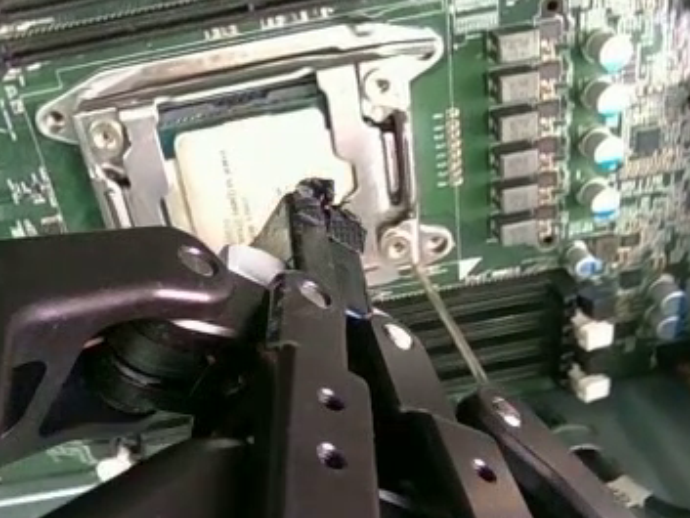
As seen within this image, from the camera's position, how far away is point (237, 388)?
0.353 ft

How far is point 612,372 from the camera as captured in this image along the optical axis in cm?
26.0

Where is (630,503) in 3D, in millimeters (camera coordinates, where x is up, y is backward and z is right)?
(-67, -220, 78)

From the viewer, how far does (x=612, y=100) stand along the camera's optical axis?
203 mm

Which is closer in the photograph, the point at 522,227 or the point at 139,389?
the point at 139,389

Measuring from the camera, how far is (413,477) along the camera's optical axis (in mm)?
99

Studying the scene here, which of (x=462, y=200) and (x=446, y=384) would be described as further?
(x=446, y=384)

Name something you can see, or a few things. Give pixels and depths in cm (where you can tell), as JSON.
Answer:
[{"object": "cpu cover", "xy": [386, 159], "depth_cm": 20.4}, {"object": "thin wire locking lever", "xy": [444, 321]}]

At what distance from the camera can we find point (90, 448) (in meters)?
0.243

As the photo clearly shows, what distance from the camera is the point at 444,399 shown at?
4.58 inches

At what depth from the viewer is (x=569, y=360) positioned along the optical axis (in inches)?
9.38

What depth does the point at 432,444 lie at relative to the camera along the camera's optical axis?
0.322 ft

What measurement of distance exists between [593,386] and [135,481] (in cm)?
18.6

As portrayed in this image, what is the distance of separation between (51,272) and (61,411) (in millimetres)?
20

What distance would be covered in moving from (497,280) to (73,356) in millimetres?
162

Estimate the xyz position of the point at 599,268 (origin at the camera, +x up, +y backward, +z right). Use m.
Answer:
(-0.003, -0.237, 0.074)

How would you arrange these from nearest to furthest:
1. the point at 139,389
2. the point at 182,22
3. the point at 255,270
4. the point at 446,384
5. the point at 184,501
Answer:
the point at 184,501 → the point at 139,389 → the point at 255,270 → the point at 182,22 → the point at 446,384

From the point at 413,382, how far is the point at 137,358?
41 millimetres
